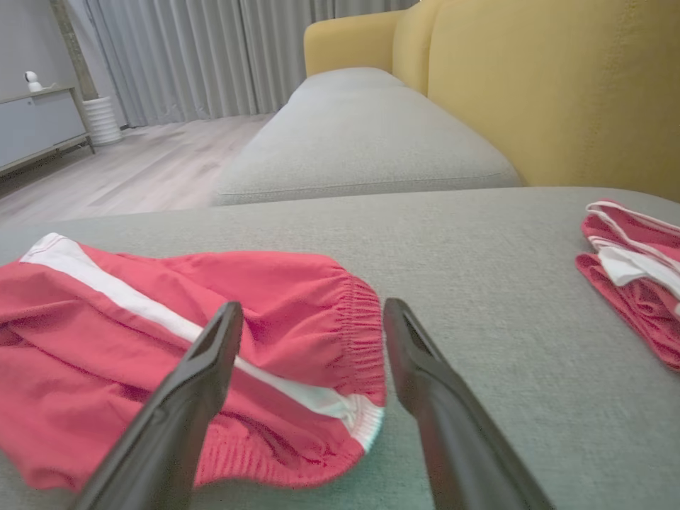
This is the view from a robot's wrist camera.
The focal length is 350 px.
Looking at this photo, what's the depth of pixel column 209, row 24?
Answer:
Around 315.2 centimetres.
Report the point-to-point distance between pixel column 209, row 24 and pixel column 618, row 287.
Answer:
Around 383.8 centimetres.
What's the depth to pixel column 217, row 44?
Answer:
Around 323.6 centimetres.
